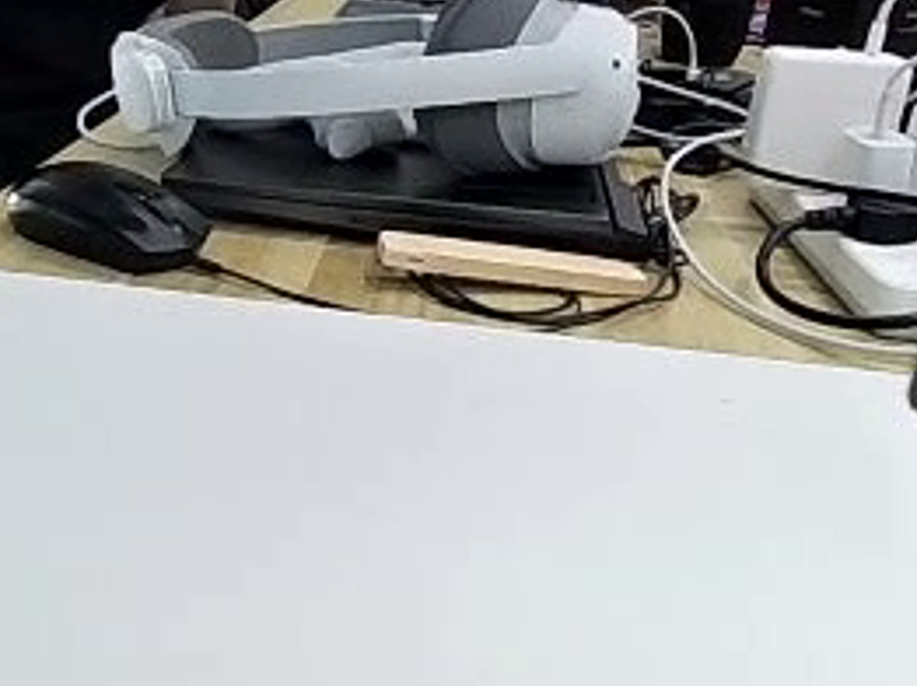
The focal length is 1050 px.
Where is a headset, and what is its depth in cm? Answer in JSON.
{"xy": [519, 78], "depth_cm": 54.4}
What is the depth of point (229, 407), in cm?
39.5
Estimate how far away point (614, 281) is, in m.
0.521
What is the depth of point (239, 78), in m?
0.549
